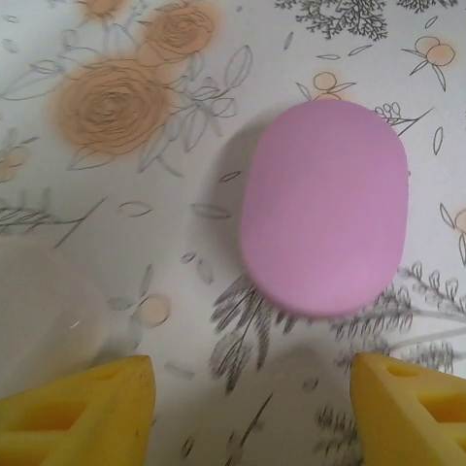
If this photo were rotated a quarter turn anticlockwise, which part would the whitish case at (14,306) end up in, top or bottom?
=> bottom
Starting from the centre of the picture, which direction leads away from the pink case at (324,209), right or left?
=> left
